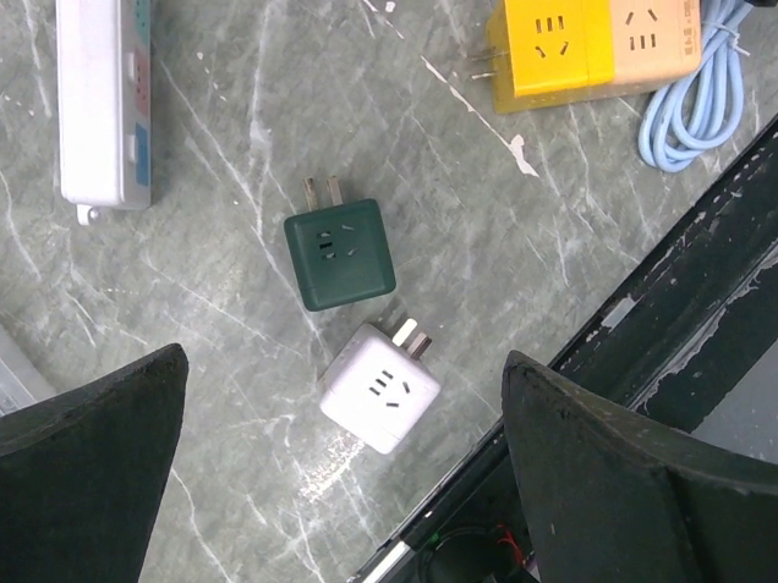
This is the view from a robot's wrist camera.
If this photo were printed on thin paper and viewed from the printed side, on which side would the white power strip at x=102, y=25 be: left or right?
left

Would a hand coming straight in from the right edge of the frame pass the white power strip's horizontal position before reaching the dark green cube socket's?
no

If the robot collected items in top-down order as shown in the photo, which of the white power strip or the dark green cube socket would be collected earlier?
the white power strip

